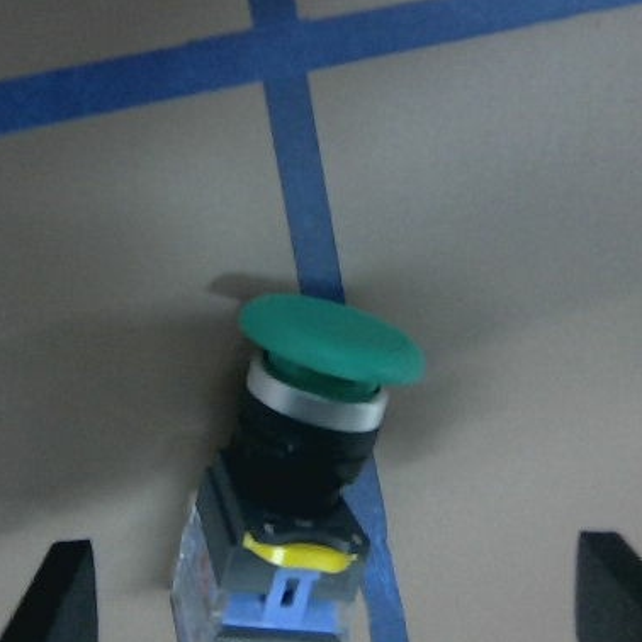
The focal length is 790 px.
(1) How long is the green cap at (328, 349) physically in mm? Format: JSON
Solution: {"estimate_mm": 38}
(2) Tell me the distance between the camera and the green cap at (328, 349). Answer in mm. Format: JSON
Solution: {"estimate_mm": 154}
